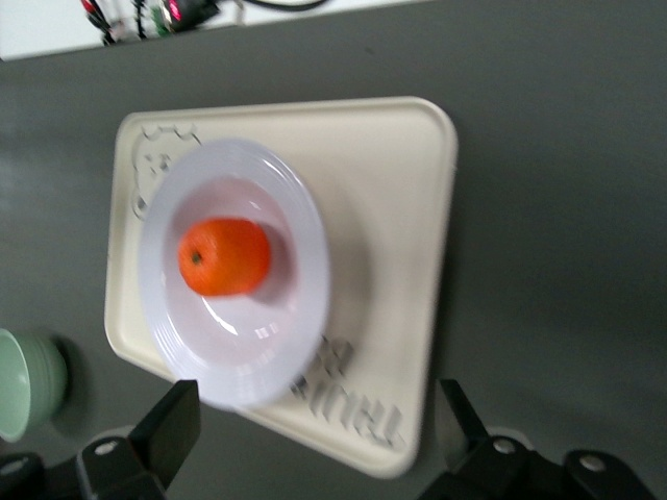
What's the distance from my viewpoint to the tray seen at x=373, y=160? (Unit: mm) 301mm.
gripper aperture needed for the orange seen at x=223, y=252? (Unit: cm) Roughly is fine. 7cm.
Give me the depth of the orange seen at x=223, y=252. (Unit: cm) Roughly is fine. 31cm.
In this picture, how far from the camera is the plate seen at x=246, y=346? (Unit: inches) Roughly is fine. 14in.
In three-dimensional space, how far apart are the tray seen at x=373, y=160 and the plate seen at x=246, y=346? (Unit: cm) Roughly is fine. 20cm.
